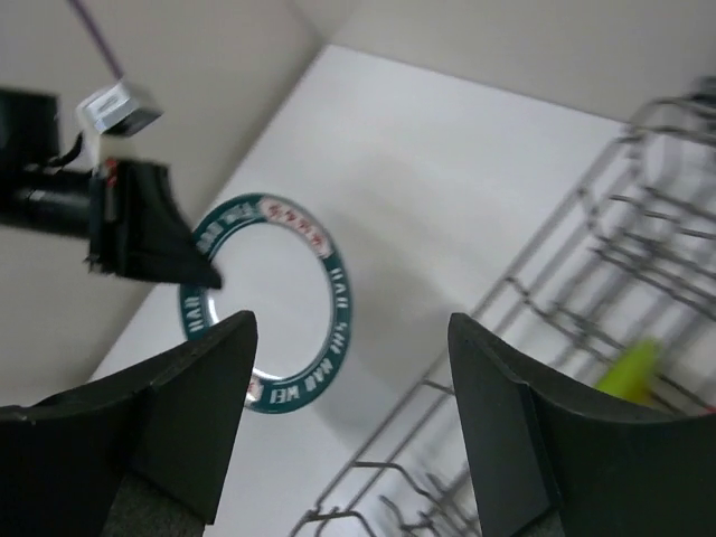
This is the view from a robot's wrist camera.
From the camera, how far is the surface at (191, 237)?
Approx. 38.1 centimeters

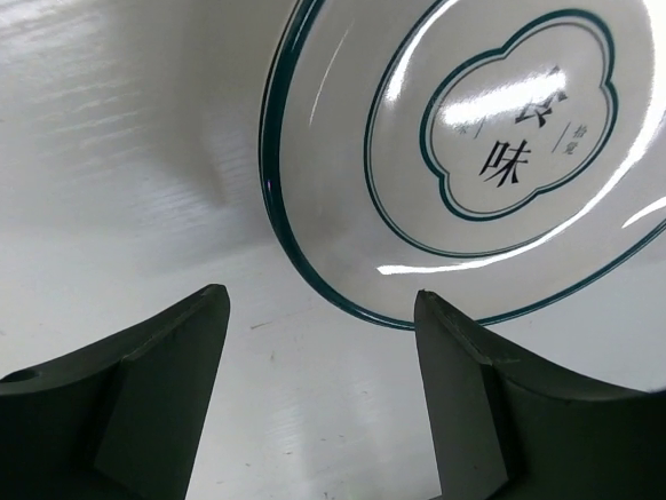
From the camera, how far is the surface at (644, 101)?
Approx. 16.2 centimeters

